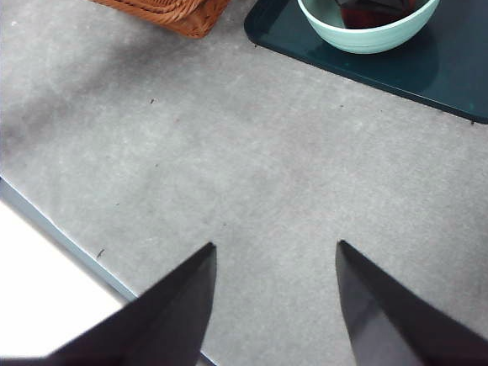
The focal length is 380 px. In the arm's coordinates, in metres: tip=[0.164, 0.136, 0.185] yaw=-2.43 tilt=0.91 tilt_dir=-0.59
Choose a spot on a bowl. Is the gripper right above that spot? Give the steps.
Bowl: at (368, 42)
Going straight down, the gripper lands at: (351, 315)
Gap right in the picture ≈ 0.037 m
Gap up in the picture ≈ 0.194 m
Picture right, in the arm's axes = (cos(yaw), sin(yaw)) = (cos(-2.43), sin(-2.43)) = (-0.757, -0.653)
Picture up, in the arm's axes = (-sin(yaw), cos(yaw)) = (0.653, -0.757)
Move = gap right × picture right + gap up × picture up = 0.037 × (-0.757, -0.653) + 0.194 × (0.653, -0.757) = (0.099, -0.171) m
New position = tip + move = (0.164, 0.136) + (0.099, -0.171) = (0.263, -0.035) m
Distance to move = √(0.099² + (-0.171)²) = 0.198 m
Lined up (within 0.02 m)? 0.198 ≥ 0.02, so no
